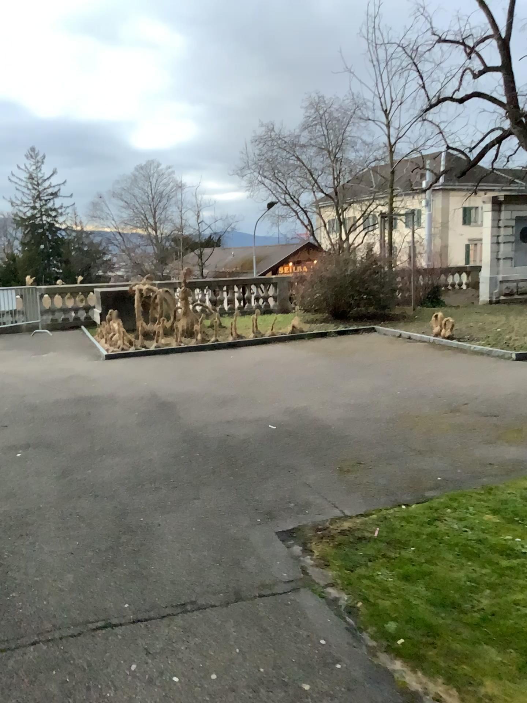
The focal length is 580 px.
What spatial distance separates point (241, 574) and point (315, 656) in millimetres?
645

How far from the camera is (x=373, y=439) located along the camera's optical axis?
4.64 metres

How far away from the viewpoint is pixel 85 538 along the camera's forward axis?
123 inches

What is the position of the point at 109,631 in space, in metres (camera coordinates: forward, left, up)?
(2.36, 0.62, -1.16)

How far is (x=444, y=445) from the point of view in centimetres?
443

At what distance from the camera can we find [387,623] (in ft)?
7.73

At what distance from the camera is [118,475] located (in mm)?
4008

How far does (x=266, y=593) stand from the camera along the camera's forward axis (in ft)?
8.57

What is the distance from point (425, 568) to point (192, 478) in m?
1.74

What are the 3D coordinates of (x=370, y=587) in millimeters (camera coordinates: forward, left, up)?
(2613, -484, -1090)

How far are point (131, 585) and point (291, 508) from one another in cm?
111

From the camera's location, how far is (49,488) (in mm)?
3803

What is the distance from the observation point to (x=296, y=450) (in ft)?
14.6

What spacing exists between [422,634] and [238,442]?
2.56 metres

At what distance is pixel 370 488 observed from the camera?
3.71 m

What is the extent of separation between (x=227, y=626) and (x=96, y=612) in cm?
57

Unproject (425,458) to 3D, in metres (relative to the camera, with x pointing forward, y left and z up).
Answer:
(4.18, -1.17, -0.82)
